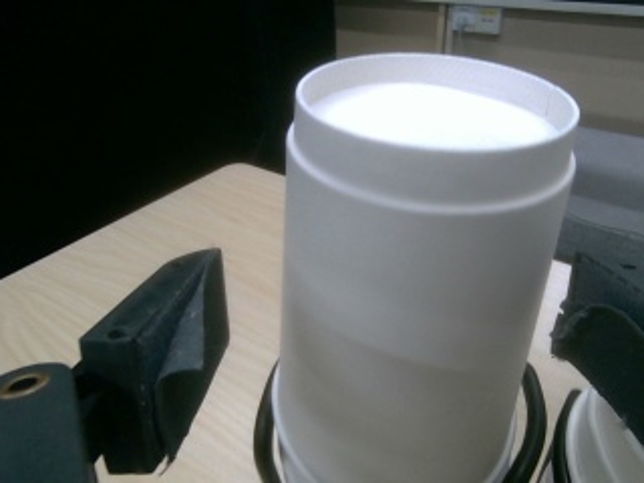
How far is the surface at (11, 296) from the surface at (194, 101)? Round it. about 81 cm
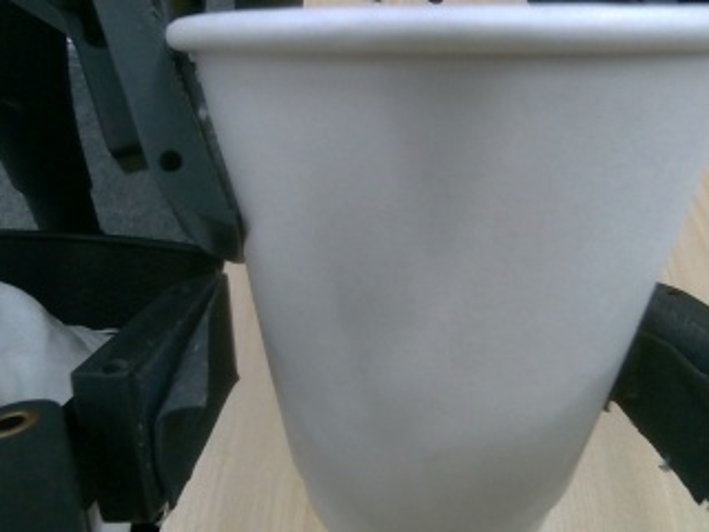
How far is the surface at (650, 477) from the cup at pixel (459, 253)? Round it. about 20 cm
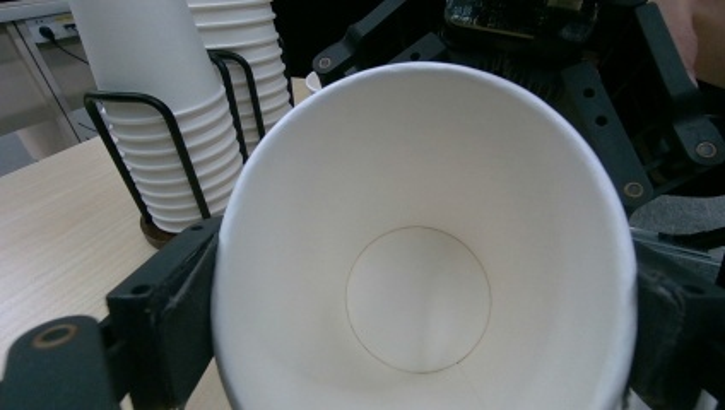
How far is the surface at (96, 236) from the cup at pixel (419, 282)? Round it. about 33 cm
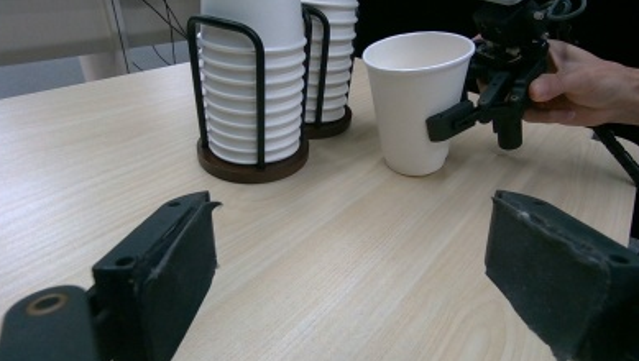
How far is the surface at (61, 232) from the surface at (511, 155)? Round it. about 42 cm
